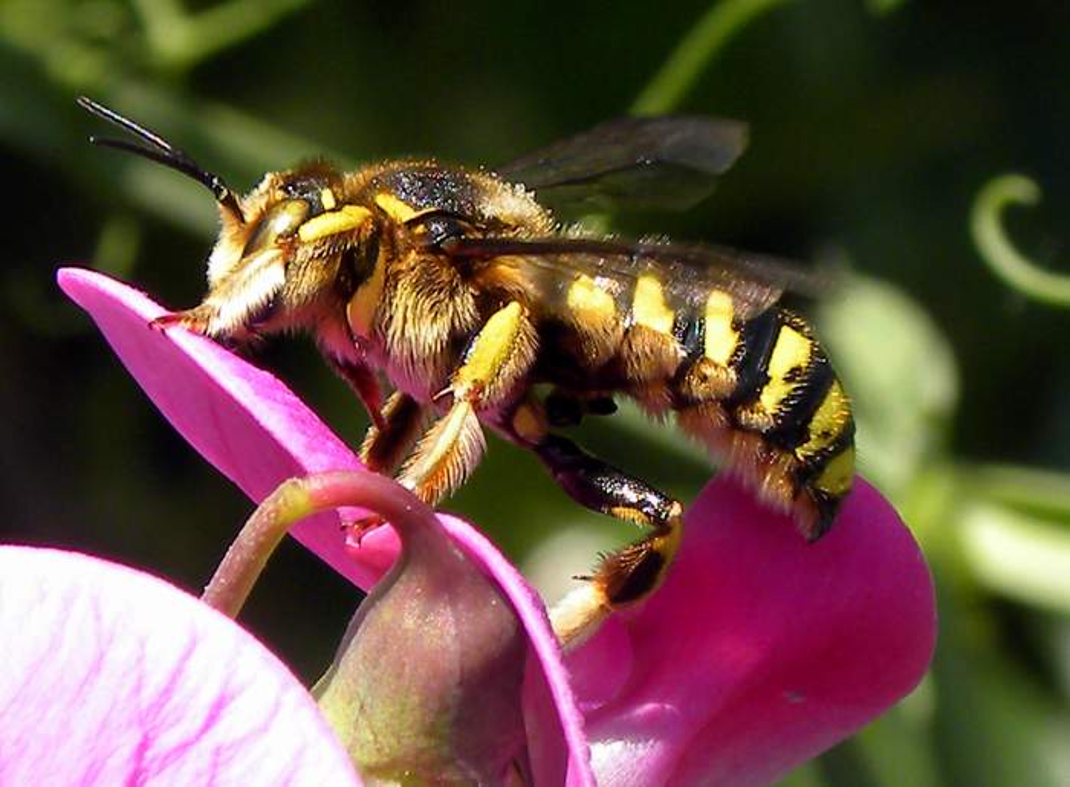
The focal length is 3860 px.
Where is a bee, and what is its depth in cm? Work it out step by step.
Pixel: (532, 318)
Opposite edges: (98, 141), (850, 422)
Size in pixels = sqrt((850 - 98)^2 + (422 - 141)^2) = 803 px
True size ≈ 1.5 cm
Distance from the camera = focal length * true size / size in pixels = 3860 * 1.5 / 803 = 7.2 cm
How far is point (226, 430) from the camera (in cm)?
6.6
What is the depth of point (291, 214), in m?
0.07
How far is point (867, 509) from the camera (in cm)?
7.1
